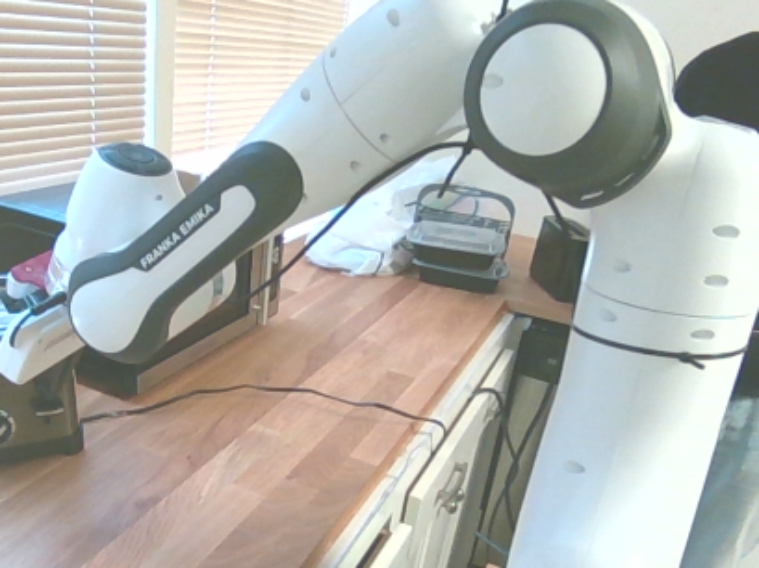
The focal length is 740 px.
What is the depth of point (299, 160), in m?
0.545
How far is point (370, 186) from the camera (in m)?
0.576
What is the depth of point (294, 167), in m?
0.544
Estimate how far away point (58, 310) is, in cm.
76.1
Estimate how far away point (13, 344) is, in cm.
72.9
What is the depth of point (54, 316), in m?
0.753
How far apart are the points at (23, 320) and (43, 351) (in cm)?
5.5
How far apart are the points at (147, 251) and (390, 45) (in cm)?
23.9
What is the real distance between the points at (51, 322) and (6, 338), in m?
0.046
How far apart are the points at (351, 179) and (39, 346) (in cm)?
37.0
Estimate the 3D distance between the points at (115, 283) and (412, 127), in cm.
26.6
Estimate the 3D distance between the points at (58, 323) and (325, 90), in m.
0.372
